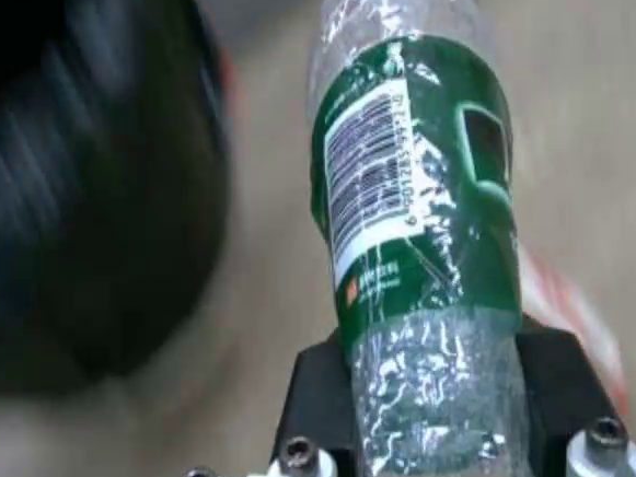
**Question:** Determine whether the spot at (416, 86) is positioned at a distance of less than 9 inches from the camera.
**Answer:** Yep

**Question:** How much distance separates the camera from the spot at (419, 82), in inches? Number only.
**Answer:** 4.7

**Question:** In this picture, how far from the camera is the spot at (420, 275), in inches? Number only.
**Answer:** 4.1

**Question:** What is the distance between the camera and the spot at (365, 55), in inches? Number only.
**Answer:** 5.0

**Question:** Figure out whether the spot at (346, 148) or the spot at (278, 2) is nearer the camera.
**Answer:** spot at (346, 148)

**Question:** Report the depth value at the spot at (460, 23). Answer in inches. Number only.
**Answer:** 5.1

